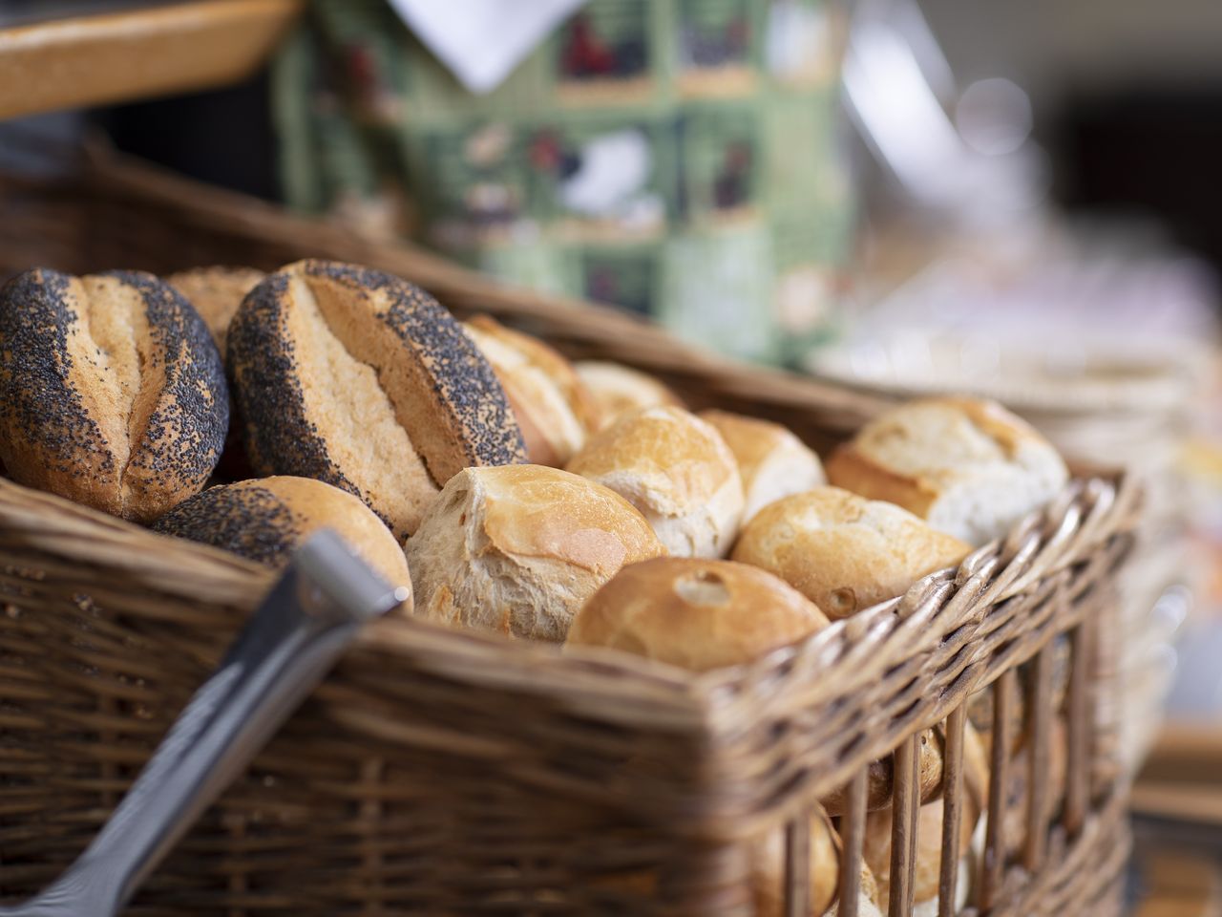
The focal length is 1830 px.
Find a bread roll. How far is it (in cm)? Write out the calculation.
Location: (363, 388)
Opposite edges: (239, 312), (517, 461)
Span in pixels = sqrt((517 - 239)^2 + (461 - 312)^2) = 315 px
Actual span ≈ 9.5 cm
Depth = focal length * actual span / span in pixels = 1830 * 9.5 / 315 = 55.2 cm
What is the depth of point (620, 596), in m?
0.47
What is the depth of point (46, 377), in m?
0.51
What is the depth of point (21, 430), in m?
0.51
